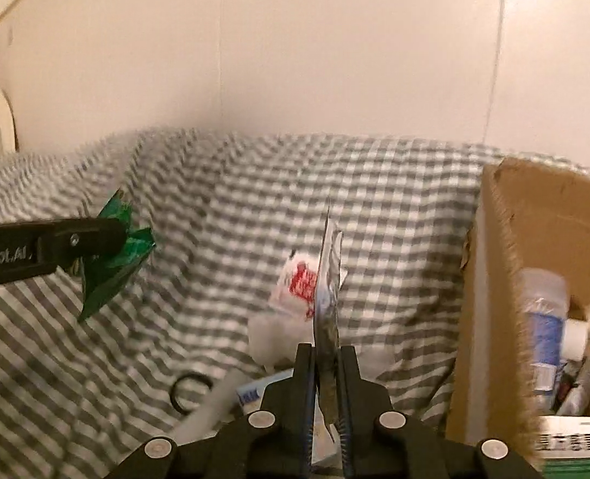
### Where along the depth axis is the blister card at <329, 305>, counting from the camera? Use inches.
4.3 in

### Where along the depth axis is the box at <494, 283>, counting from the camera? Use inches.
5.8 in

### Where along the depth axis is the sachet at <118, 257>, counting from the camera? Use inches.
6.2 in

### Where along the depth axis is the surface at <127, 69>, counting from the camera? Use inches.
19.7 in

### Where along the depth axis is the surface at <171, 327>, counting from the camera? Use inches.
11.8 in

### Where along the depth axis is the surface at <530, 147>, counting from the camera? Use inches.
13.7 in

